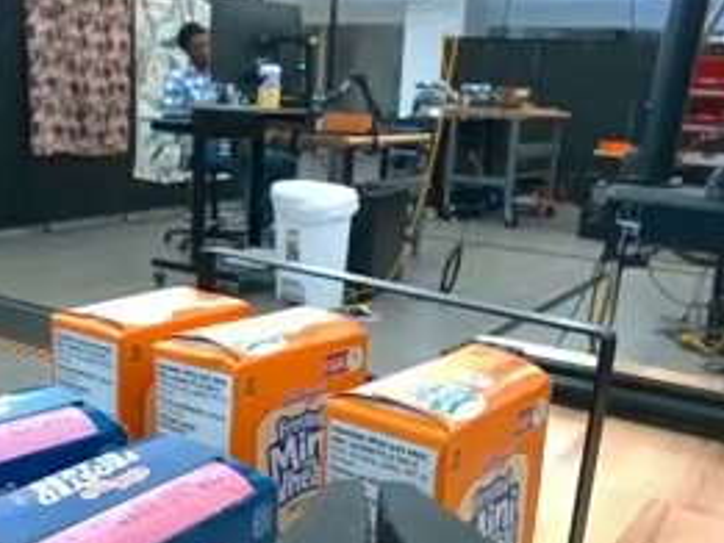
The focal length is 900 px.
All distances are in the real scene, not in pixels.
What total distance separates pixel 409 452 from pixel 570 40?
5947 millimetres

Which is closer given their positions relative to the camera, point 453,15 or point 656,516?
point 656,516

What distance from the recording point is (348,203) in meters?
4.432

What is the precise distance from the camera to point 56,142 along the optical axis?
568.8 centimetres

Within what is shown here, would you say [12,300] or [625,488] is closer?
[625,488]

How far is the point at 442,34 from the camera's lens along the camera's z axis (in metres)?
5.968

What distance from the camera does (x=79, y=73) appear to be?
18.906ft

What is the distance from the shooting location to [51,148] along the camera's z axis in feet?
18.575

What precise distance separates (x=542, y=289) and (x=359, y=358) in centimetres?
459.5

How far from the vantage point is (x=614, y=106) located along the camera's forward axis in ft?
19.456

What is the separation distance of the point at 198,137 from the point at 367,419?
4.451m

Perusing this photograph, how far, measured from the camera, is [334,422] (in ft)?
0.875

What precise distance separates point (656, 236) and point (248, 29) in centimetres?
372.1

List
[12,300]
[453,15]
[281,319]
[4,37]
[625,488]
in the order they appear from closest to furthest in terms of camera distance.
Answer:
[281,319], [625,488], [12,300], [4,37], [453,15]

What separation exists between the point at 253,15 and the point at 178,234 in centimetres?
164.2

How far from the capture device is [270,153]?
5105 mm

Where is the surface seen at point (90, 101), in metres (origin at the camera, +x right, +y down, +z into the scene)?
(-1.774, -1.101, 5.842)

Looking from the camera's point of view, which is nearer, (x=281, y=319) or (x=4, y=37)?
(x=281, y=319)

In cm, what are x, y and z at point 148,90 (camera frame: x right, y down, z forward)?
(-147.1, -123.2, 619.2)

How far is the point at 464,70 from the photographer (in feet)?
19.752

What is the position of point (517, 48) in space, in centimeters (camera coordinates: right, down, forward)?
(96.5, -139.8, 595.3)

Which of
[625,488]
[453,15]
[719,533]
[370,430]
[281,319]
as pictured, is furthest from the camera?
[453,15]

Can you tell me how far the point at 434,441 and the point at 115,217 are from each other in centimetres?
624.2
